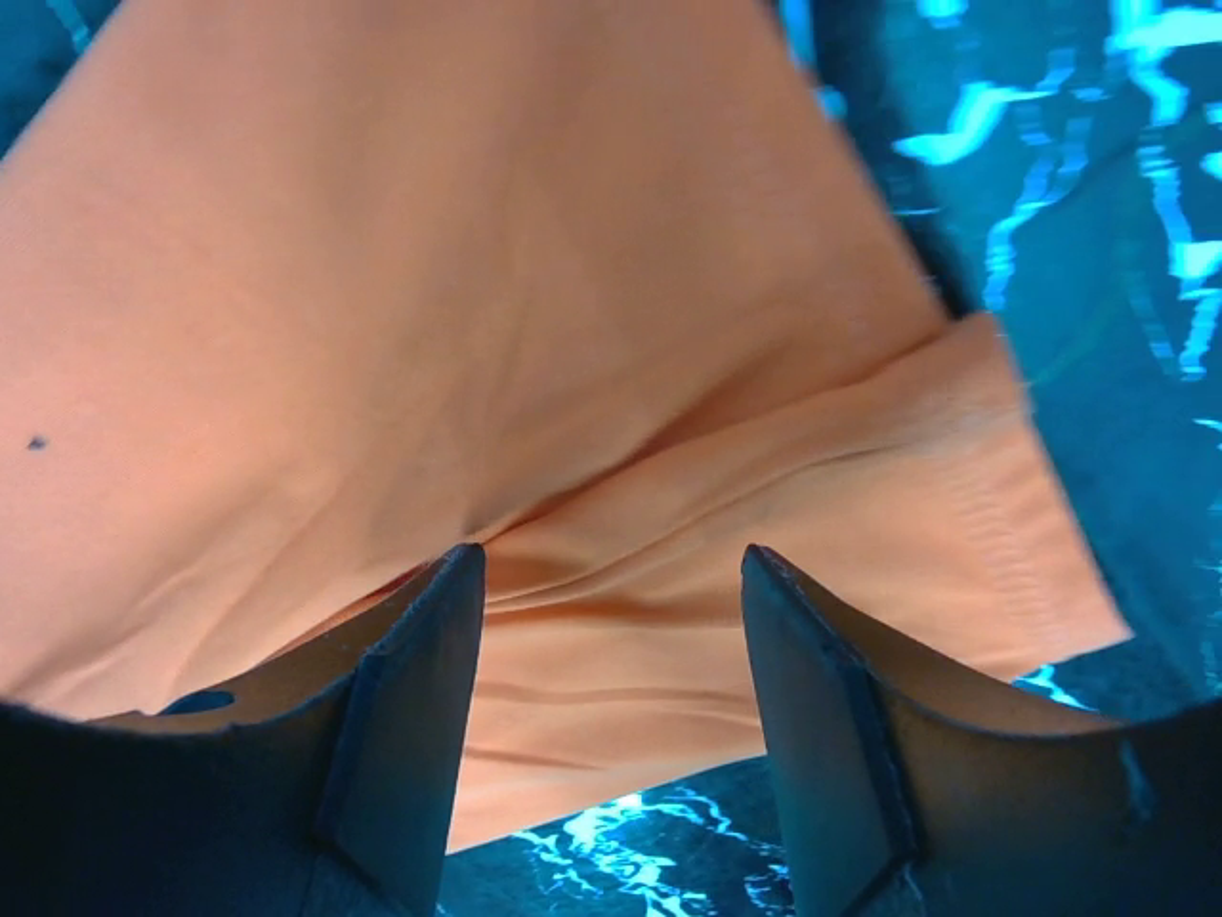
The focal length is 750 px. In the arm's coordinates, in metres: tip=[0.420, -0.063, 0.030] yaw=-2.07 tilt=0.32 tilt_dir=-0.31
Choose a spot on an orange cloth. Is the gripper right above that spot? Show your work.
Orange cloth: at (379, 281)
Going straight down, the gripper lands at: (613, 526)
Gap right in the picture ≈ -0.044 m
Gap up in the picture ≈ 0.051 m
Picture right, in the arm's axes = (cos(yaw), sin(yaw)) = (cos(-2.07), sin(-2.07)) = (-0.479, -0.878)
Picture up, in the arm's axes = (-sin(yaw), cos(yaw)) = (0.878, -0.479)
Move = gap right × picture right + gap up × picture up = -0.044 × (-0.479, -0.878) + 0.051 × (0.878, -0.479) = (0.066, 0.014) m
New position = tip + move = (0.420, -0.063) + (0.066, 0.014) = (0.486, -0.049) m
Length of the move = √(0.066² + 0.014²) = 0.067 m
Lined up (within 0.02 m)? 0.067 ≥ 0.02, so no
